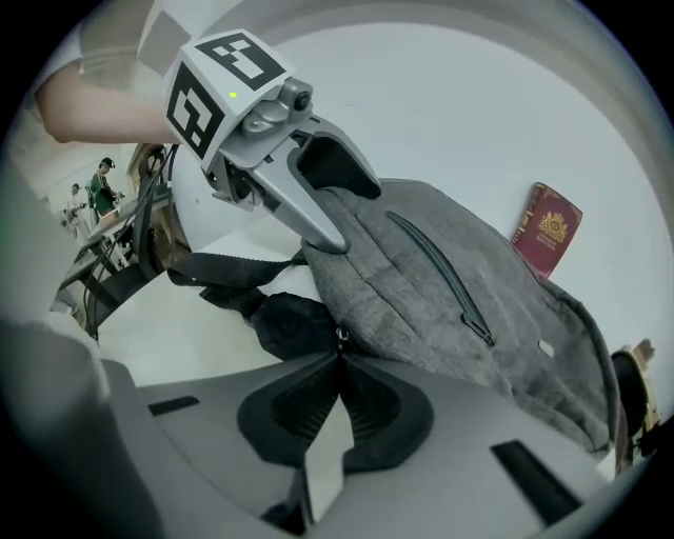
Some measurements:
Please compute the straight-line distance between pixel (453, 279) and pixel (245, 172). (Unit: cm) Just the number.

19

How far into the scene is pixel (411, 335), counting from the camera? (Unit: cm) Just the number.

9

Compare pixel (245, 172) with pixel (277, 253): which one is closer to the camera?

pixel (245, 172)

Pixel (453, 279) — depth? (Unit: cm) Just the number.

12

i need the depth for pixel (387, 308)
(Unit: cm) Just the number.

10

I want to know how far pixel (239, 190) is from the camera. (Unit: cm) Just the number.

11

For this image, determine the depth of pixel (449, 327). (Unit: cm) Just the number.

10

